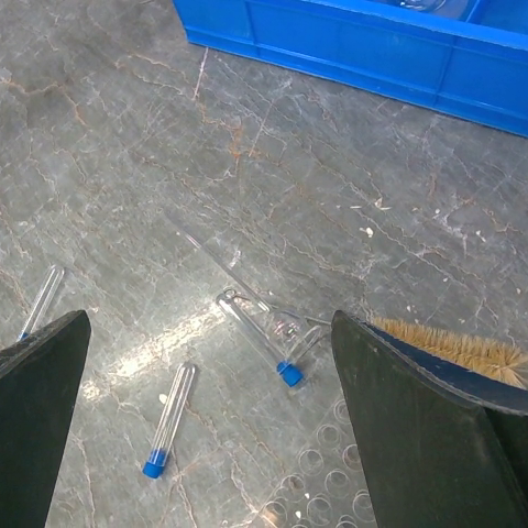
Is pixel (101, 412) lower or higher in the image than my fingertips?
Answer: lower
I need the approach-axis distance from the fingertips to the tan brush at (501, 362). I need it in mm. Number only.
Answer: 39
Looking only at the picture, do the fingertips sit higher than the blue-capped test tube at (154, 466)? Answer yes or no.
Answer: yes
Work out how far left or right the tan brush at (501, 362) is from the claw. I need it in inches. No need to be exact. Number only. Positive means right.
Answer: 7
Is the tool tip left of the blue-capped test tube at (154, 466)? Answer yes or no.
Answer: no
